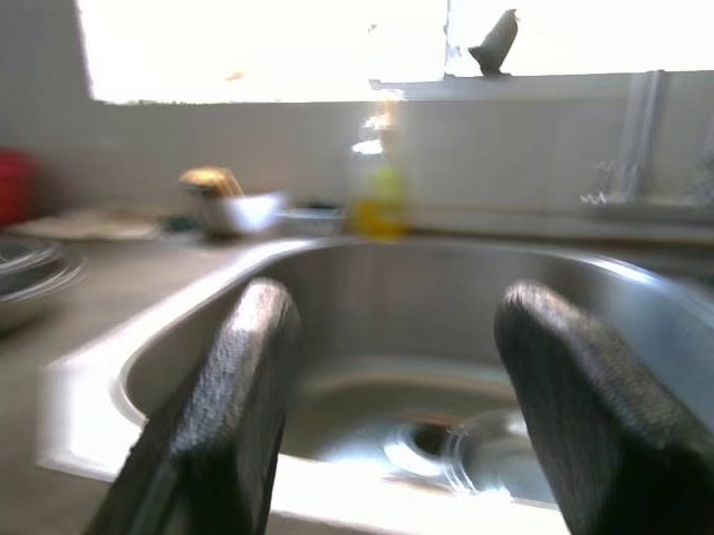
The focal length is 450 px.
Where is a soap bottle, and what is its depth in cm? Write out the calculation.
Position in the image: (380, 195)
Edges: (379, 101), (379, 239)
Apparent size = 239 - 101 = 138 px
Actual size ≈ 18.2 cm
Distance = focal length × actual size / apparent size = 450 × 18.2 / 138 = 59.3 cm
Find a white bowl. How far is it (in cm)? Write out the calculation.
Position in the image: (251, 214)
Edges: (197, 215), (279, 212)
Apparent size = √((279 - 197)² + (215 - 212)²) = 82 px
Actual size ≈ 11.5 cm
Distance = focal length × actual size / apparent size = 450 × 11.5 / 82 = 63.1 cm
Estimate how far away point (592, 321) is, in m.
0.078
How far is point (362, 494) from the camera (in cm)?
18.5
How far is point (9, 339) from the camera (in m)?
0.322
